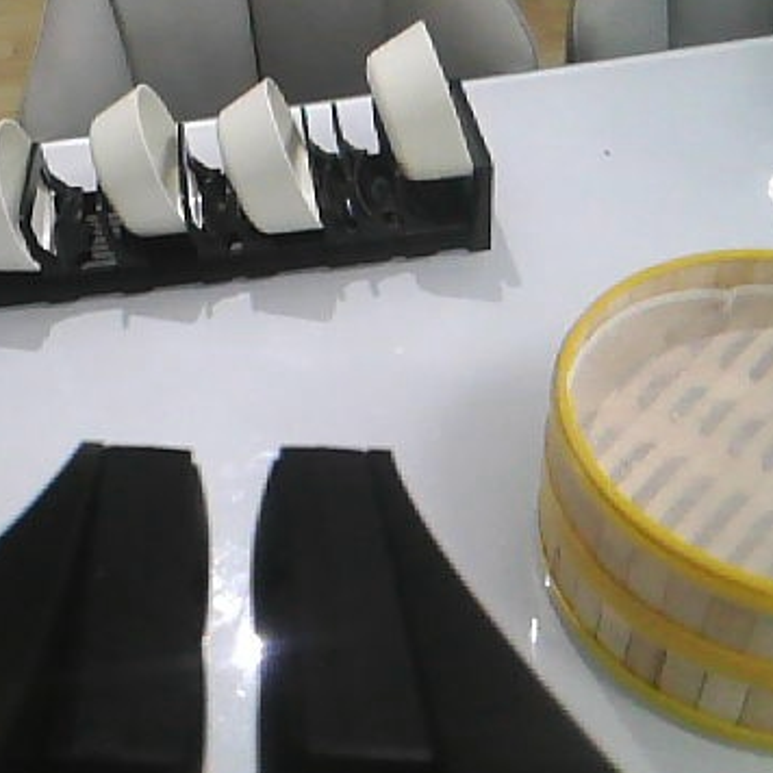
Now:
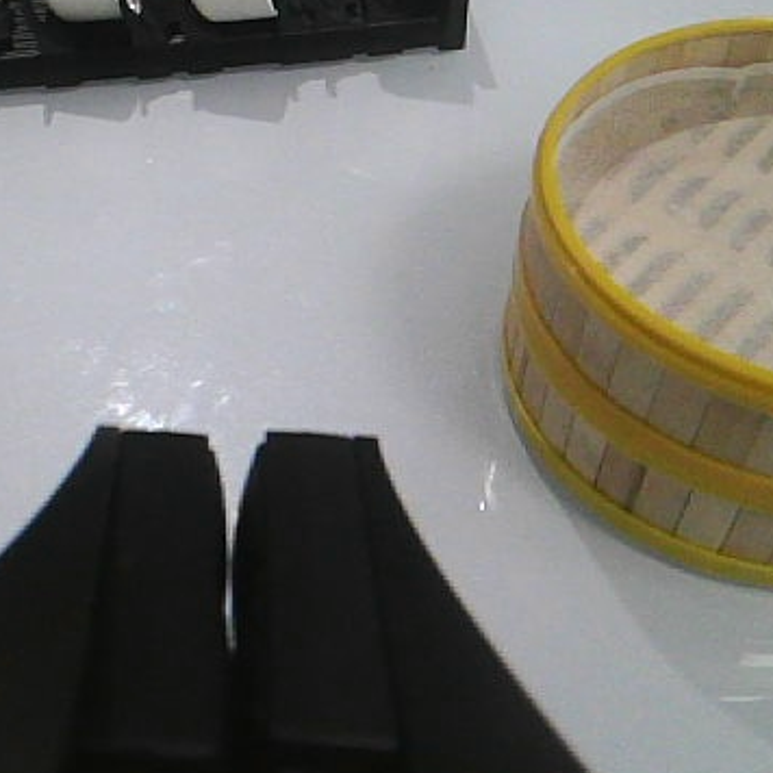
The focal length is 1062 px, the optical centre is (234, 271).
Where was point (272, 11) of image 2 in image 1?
[319, 225]
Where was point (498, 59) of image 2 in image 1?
[521, 258]
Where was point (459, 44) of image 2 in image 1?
[486, 246]
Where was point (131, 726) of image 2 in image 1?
on the gripper
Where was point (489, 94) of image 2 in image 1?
[515, 291]
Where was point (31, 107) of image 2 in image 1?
[110, 311]
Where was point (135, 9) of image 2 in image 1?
[199, 224]
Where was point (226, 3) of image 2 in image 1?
[278, 220]
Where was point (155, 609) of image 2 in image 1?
on the gripper
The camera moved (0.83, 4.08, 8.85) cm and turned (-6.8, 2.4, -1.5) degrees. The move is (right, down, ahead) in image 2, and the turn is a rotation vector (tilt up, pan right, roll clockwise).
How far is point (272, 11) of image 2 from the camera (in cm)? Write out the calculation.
In image 1: (319, 225)
Lens distortion: small
With the camera's turn undone = (319, 225) rotated by (6.8, -2.4, 1.5) degrees = (278, 99)
Parallax in y = 99 - 11 = 88 px
Pixels from centre = 99 - 271 = -172 px
Depth = (focal length * move down - pixels from centre * move ahead) / parallax = (1062 * 4.08 - (-172) * 8.85) / 88 = (4332.96 - (-1522.2)) / 88 = 5855.16 / 88 = 66.5 cm
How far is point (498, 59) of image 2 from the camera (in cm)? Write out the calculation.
In image 1: (521, 258)
Lens distortion: small
With the camera's turn undone = (521, 258) rotated by (6.8, -2.4, 1.5) degrees = (478, 139)
Parallax in y = 139 - 59 = 80 px
Pixels from centre = 139 - 271 = -132 px
Depth = (focal length * move down - pixels from centre * move ahead) / parallax = (1062 * 4.08 - (-132) * 8.85) / 80 = (4332.96 - (-1168.2)) / 80 = 5501.16 / 80 = 68.8 cm
